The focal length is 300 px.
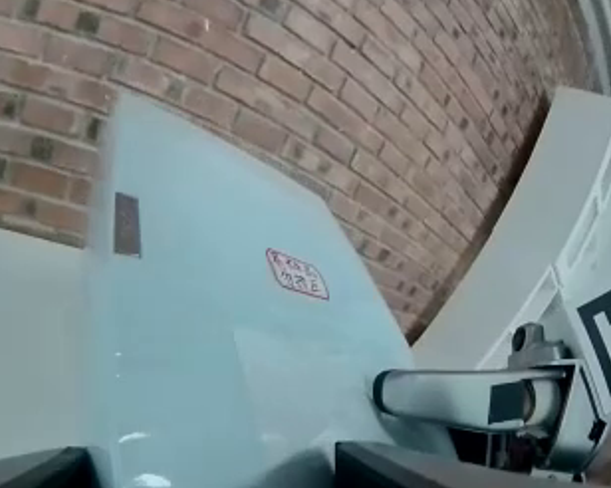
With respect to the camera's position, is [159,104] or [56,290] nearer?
[56,290]

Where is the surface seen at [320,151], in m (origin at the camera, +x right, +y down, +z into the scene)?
(0.037, -0.206, 0.697)

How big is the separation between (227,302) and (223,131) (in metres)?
0.538

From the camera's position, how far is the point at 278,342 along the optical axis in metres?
0.105

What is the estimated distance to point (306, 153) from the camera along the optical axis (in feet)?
2.233

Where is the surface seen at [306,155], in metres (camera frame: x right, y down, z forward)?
(0.006, -0.195, 0.683)

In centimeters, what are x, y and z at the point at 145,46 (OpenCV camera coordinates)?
(-24.2, -35.4, 43.4)

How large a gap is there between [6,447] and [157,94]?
0.560 m

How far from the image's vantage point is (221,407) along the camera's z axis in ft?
0.246

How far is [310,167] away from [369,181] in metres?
0.187

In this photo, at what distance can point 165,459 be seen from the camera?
0.054 meters

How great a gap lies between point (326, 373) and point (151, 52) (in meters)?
0.570

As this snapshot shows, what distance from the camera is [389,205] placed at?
2.884ft

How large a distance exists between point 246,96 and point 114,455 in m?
0.619

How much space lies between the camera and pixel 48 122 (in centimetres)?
38.2

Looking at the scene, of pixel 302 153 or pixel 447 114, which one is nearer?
pixel 302 153

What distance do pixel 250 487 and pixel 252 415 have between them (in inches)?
0.85

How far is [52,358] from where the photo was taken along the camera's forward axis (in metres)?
0.228

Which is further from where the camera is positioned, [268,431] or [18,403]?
[18,403]

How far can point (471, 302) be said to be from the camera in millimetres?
1069

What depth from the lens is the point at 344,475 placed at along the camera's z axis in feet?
0.247

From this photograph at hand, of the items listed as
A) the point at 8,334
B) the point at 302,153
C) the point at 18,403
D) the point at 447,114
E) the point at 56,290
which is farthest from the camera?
the point at 447,114

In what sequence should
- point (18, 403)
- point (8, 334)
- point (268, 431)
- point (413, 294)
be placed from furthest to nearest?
point (413, 294), point (8, 334), point (18, 403), point (268, 431)
